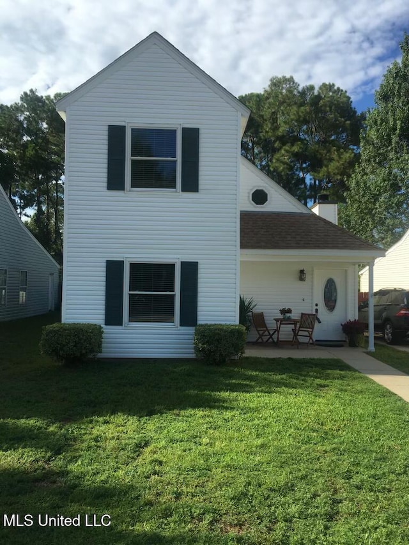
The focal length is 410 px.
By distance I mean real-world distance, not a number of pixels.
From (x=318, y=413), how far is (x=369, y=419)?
636 millimetres

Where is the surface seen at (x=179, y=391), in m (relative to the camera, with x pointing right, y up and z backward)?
(-0.39, -1.89, -6.54)

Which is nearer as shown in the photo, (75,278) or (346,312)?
(75,278)

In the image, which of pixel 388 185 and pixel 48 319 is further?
pixel 388 185

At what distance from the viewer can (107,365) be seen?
8.48 metres

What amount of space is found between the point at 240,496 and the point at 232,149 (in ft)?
24.6

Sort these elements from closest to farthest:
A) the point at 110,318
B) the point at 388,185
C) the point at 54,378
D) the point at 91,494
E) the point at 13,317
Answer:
the point at 91,494
the point at 54,378
the point at 110,318
the point at 13,317
the point at 388,185

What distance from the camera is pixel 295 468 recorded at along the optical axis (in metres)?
3.87

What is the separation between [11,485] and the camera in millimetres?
3533

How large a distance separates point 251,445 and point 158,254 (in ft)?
17.9

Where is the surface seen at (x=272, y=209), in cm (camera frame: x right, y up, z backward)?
(219, 202, -1320)

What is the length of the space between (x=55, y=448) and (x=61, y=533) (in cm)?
143

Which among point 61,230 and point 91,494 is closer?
point 91,494

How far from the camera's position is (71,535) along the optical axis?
9.52ft

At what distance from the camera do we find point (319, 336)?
12.0 meters

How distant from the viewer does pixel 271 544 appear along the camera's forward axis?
2812 millimetres

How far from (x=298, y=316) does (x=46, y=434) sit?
28.1 feet

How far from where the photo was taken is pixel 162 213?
9.15m

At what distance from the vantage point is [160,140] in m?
9.24

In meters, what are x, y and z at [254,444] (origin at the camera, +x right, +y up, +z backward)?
(0.54, -1.84, -4.40)

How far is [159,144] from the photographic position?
9.24 metres

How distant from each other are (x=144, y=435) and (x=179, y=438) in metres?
0.41

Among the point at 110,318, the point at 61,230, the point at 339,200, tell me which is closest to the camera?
the point at 110,318
